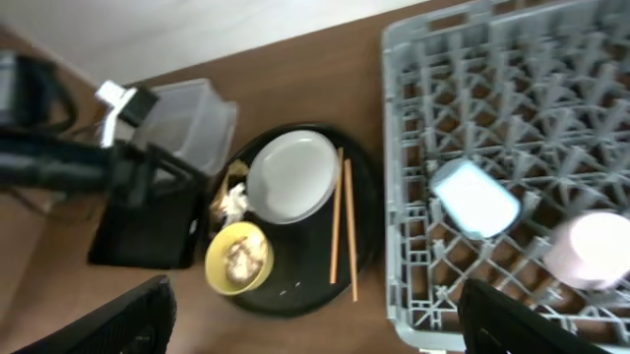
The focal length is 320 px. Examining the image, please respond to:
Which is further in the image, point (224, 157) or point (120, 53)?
point (120, 53)

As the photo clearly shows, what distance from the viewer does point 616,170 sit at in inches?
15.88

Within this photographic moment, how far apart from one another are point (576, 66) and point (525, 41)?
0.084 metres

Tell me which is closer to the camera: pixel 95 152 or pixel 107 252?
pixel 95 152

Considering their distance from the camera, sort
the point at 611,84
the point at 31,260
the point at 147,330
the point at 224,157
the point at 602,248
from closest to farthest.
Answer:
the point at 147,330, the point at 602,248, the point at 611,84, the point at 224,157, the point at 31,260

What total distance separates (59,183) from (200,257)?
13.84 inches

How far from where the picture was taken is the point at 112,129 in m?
0.344

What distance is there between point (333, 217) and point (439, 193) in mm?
200

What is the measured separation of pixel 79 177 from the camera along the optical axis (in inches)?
12.38

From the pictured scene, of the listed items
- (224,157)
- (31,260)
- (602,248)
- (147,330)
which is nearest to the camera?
(147,330)

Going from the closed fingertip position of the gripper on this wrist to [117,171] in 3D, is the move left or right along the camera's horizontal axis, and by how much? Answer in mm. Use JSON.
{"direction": "left", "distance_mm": 194}

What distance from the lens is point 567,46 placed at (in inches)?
19.21

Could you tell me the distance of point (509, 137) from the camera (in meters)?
0.459

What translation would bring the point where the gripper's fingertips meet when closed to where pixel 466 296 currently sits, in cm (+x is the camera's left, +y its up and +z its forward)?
(-4.4, 0.0, -0.4)

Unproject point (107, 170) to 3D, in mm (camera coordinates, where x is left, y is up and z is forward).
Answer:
(210, 6, 326)

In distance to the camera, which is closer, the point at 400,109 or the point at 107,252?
the point at 400,109

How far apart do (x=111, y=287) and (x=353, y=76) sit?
0.687 metres

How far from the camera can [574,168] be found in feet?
1.362

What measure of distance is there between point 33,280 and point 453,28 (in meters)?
1.100

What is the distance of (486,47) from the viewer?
539 mm

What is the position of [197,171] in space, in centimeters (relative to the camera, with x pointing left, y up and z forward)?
(12.9, 0.5, 35.8)

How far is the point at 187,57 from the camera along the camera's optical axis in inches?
35.40

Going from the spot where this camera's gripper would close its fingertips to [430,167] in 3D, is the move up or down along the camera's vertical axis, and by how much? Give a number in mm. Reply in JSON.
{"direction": "up", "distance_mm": 47}

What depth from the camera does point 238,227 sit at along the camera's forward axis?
57.1 centimetres

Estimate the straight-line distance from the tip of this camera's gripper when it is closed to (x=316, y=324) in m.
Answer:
0.437

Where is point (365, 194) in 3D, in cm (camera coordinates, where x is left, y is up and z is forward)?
(-9.0, -3.1, 54.1)

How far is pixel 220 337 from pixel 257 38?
0.687m
